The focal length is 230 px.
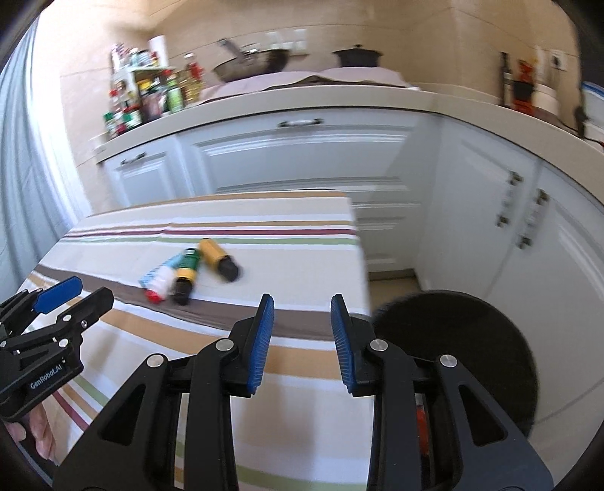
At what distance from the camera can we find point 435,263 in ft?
2.294

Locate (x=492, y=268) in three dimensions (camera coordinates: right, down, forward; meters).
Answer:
(0.425, 0.057, 0.392)

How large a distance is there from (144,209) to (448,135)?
2.627 ft

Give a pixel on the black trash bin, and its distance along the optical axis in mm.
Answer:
[472, 340], 253 mm

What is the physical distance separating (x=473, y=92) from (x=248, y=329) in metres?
0.904

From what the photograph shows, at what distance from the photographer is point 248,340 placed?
0.083 meters

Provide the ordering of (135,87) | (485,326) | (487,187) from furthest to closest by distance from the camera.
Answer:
(135,87)
(487,187)
(485,326)

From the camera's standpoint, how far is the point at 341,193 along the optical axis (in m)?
0.376

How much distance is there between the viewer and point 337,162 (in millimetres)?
660

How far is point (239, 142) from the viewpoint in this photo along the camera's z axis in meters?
0.626

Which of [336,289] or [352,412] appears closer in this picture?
[352,412]

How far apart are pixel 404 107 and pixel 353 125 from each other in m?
0.161

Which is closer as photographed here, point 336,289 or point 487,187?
point 336,289

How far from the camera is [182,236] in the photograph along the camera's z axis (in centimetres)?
31.3

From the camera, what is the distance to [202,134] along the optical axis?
60.3 cm

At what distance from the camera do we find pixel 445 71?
1.795 ft

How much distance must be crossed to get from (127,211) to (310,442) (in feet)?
1.829

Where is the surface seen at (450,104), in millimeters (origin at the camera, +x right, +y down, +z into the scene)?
(386, -362, 437)
